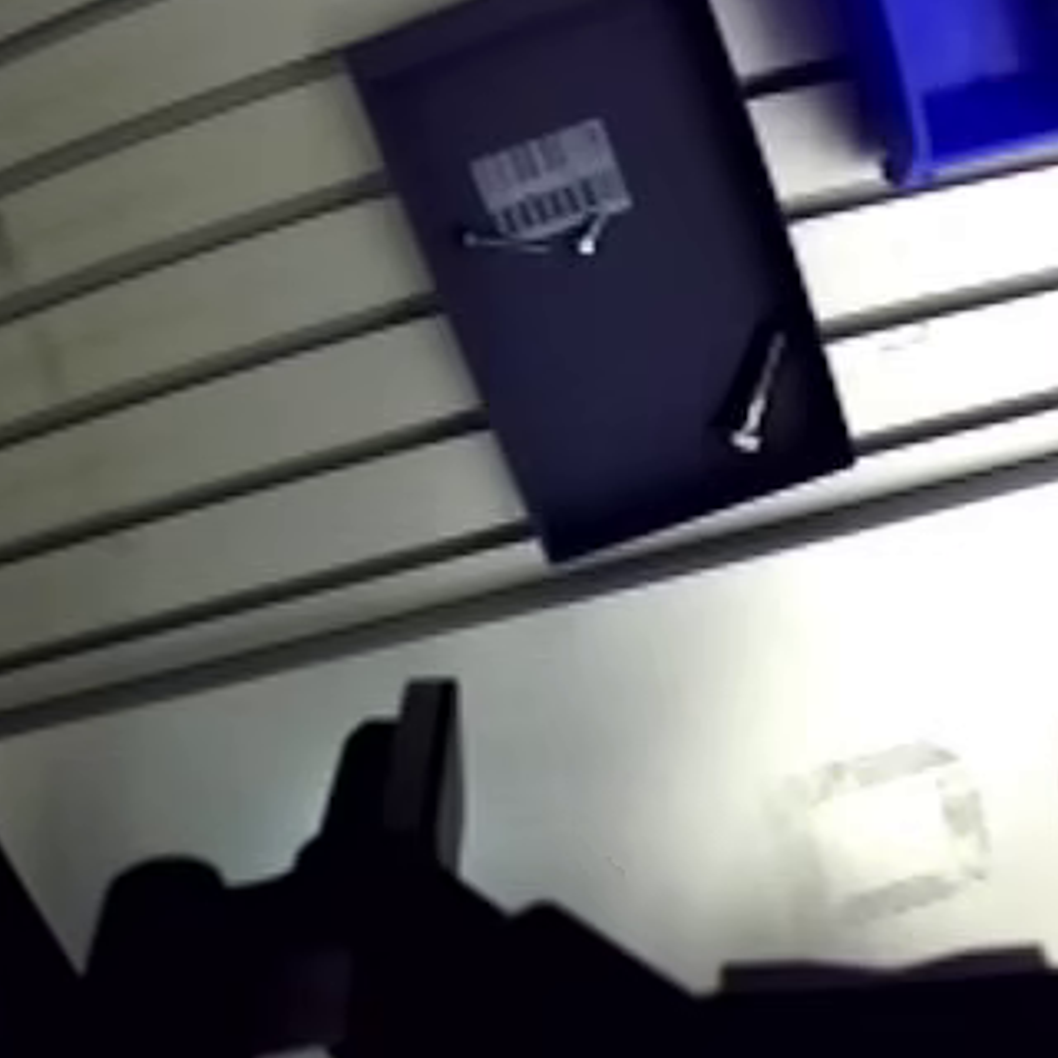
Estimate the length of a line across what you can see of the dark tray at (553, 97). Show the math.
Real span ≈ 12.9 cm
Edges: (446, 308), (773, 192)
Span in pixels = √((773 − 446)² + (308 − 192)²) = 347 px
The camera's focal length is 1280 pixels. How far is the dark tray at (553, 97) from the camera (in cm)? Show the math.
Depth = focal length × real span ÷ span in pixels = 1280 × 12.9 ÷ 347 = 47.6 cm
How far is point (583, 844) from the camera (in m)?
0.569
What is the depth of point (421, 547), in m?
0.523
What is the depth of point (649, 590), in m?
0.515
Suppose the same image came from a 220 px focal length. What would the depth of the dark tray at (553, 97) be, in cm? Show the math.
Depth = focal length × real span ÷ span in pixels = 220 × 12.9 ÷ 347 = 8.2 cm
